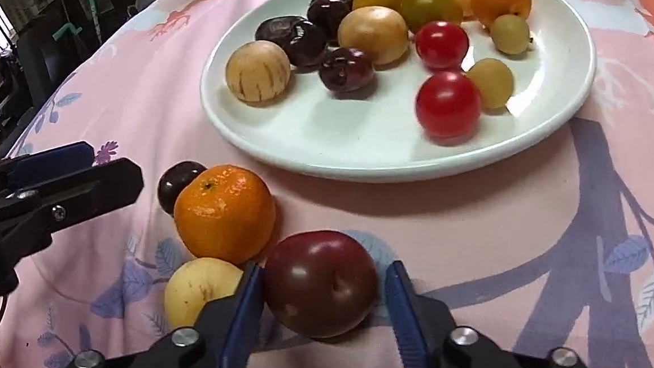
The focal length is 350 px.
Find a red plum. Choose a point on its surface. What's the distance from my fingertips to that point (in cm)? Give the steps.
Where the fingertips would meet: at (329, 279), depth ~ 12.9 cm
Red plum: at (319, 282), depth ~ 10.9 cm
Ahead = object depth - fingertip depth = 10.9 - 12.9 = -2.0 cm
Right of the fingertips ~ -0.3 cm
Down from the fingertips ~ -0.5 cm
Straight-line distance = sqrt(ahead**2 + right**2 + down**2) = sqrt((-2.0)**2 + (-0.3)**2 + (-0.5)**2) = 2.1 cm
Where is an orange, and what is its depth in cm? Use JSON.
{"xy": [225, 213], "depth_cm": 13.6}
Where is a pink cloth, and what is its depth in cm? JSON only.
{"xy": [500, 266], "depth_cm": 12.5}
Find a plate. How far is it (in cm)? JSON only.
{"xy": [545, 130], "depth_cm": 11.8}
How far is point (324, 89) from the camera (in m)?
0.215
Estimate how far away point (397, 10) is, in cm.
23.0
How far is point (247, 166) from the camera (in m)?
0.196
